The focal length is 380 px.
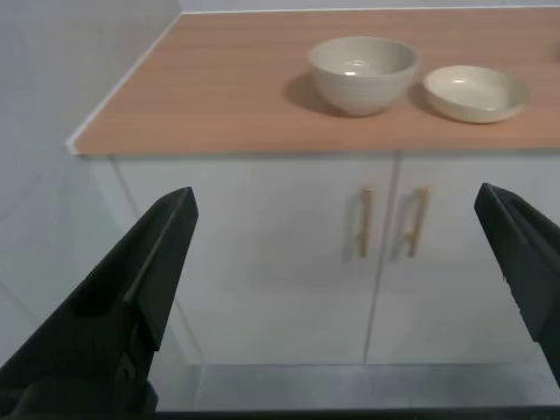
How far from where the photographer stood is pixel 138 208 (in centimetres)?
51.6

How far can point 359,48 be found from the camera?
54.2cm

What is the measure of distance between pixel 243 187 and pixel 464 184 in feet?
0.873

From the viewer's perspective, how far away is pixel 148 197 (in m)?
0.498

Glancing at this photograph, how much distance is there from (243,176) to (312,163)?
0.084 meters

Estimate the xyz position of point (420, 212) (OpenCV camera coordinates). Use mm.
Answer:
(179, 4, 473)

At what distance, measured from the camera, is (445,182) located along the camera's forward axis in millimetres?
438

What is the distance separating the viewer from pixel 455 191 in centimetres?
44.7

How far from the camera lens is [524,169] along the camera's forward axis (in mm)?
421

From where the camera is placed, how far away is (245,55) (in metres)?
0.621

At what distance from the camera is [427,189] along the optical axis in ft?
1.458

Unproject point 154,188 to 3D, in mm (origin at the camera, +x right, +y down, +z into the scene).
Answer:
(-153, -26, 486)

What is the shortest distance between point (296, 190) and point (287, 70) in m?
0.214

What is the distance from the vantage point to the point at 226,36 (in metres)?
0.698

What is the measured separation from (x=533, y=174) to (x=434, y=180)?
4.57 inches

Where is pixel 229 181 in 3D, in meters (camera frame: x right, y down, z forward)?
(-0.059, -0.034, 0.464)
